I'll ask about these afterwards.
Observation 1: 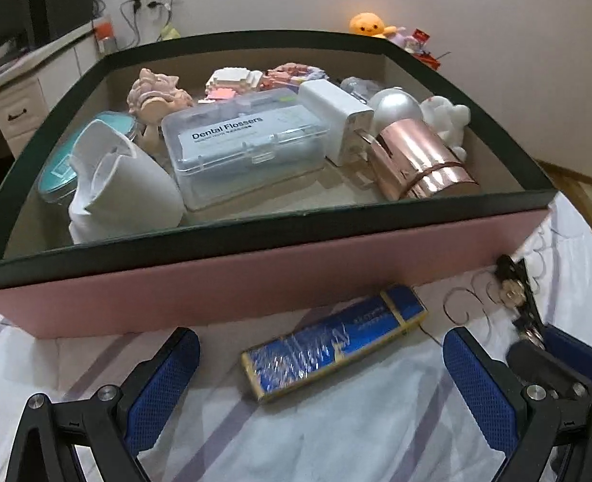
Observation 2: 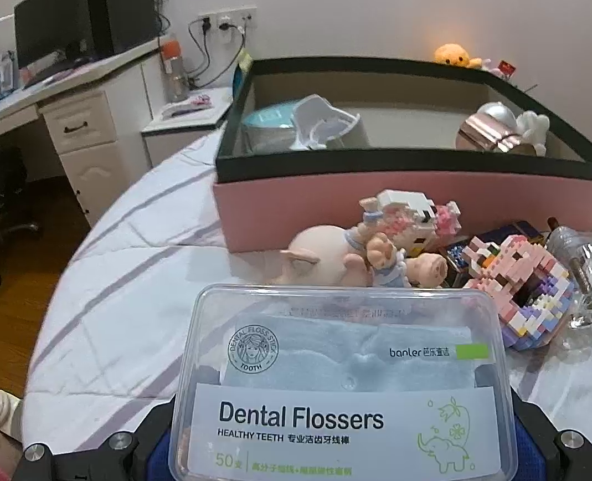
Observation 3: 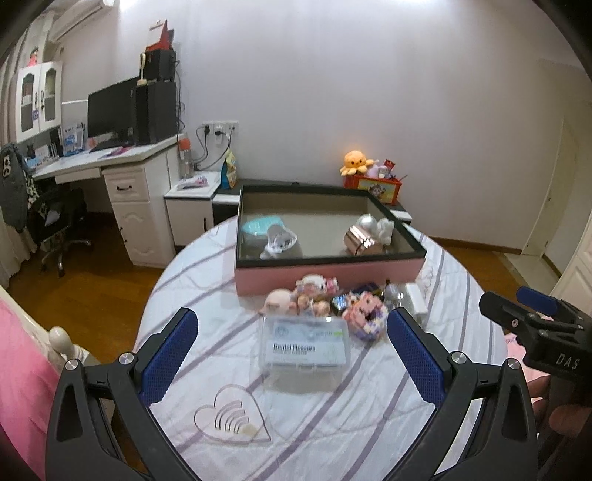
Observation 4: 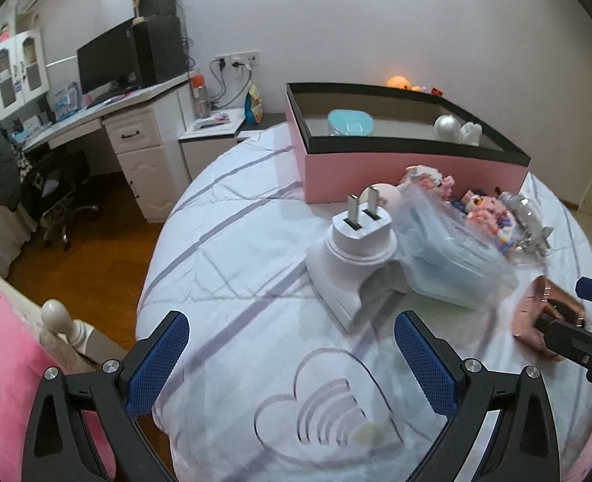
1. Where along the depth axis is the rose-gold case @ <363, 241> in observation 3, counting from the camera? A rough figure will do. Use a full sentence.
From where the picture was taken, the rose-gold case @ <363, 241> in observation 3 is about 13 inches away.
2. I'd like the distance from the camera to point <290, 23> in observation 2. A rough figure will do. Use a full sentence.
Seen from the camera, point <290, 23> in observation 2 lies at a depth of 45 inches.
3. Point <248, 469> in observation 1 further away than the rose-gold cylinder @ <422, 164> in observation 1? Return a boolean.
false
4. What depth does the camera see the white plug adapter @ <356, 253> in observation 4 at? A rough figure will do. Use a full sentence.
The distance from the camera to the white plug adapter @ <356, 253> in observation 4 is 5 inches.
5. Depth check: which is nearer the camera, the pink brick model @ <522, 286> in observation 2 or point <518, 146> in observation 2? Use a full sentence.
Of the pink brick model @ <522, 286> in observation 2 and point <518, 146> in observation 2, the lower depth value goes to the pink brick model @ <522, 286> in observation 2.
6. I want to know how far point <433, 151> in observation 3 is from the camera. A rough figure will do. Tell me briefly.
The depth of point <433, 151> in observation 3 is 52 inches.
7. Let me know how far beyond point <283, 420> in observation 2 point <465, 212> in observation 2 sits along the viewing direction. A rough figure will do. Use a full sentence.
Point <465, 212> in observation 2 is farther from the camera than point <283, 420> in observation 2 by 4 inches.
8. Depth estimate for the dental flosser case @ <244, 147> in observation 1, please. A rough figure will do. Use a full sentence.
Looking through the camera, the dental flosser case @ <244, 147> in observation 1 is about 6 inches away.
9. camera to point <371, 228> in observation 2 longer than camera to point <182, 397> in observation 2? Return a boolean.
true
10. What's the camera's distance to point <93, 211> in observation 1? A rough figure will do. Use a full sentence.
Judging by eye, point <93, 211> in observation 1 is 4 inches from the camera.
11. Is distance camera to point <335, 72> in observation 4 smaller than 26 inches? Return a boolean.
false
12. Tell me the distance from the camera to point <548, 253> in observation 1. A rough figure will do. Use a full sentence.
The z-distance from the camera to point <548, 253> in observation 1 is 6 inches.
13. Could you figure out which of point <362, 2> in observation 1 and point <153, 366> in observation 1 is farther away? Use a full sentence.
In terms of distance to the camera, between point <362, 2> in observation 1 and point <153, 366> in observation 1 the larger belongs to point <362, 2> in observation 1.
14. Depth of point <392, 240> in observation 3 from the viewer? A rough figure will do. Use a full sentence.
Point <392, 240> in observation 3 has a depth from the camera of 15 inches.
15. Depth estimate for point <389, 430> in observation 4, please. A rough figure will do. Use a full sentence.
From the lens, point <389, 430> in observation 4 is about 3 inches away.
